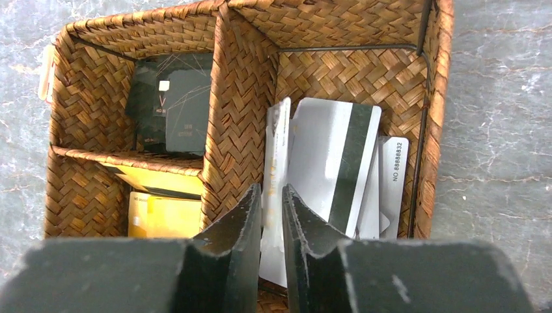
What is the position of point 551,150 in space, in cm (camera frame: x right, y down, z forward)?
(15.3, -0.4, 15.4)

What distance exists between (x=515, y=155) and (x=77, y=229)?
322mm

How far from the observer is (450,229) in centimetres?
17.4

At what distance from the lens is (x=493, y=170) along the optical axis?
16.5 cm

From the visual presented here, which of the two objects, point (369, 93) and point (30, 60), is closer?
point (369, 93)

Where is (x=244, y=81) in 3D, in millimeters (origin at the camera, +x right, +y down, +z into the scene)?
(-19, -48, 177)

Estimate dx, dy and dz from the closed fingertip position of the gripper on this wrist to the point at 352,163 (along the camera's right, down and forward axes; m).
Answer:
(0.052, -0.013, 0.031)

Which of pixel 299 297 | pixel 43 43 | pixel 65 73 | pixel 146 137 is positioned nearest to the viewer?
pixel 299 297

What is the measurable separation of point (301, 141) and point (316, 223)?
0.109m

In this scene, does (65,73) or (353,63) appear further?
(65,73)

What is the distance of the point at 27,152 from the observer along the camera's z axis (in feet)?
1.224

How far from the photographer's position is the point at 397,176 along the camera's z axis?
178 mm

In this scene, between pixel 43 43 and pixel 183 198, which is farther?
pixel 43 43

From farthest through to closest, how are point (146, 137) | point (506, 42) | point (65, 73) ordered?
1. point (146, 137)
2. point (65, 73)
3. point (506, 42)

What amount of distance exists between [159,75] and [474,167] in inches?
9.80

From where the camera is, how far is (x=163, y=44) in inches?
8.97

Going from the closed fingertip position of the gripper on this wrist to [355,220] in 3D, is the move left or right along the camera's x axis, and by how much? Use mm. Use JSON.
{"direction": "right", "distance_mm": 53}

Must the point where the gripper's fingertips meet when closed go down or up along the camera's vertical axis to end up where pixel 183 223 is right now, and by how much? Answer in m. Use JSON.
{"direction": "down", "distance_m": 0.040}

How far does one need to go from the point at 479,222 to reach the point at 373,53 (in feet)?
0.408

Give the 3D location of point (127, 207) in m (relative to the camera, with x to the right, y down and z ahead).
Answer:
(-0.147, 0.049, 0.279)

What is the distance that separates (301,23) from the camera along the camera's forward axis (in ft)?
0.547

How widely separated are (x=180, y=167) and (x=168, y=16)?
0.093m

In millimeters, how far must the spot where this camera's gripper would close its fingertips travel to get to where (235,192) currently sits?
38

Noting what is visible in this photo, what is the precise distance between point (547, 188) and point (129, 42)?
0.982 feet

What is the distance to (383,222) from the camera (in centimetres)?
17.7

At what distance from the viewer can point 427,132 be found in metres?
0.115

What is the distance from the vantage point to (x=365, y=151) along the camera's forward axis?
0.178 m
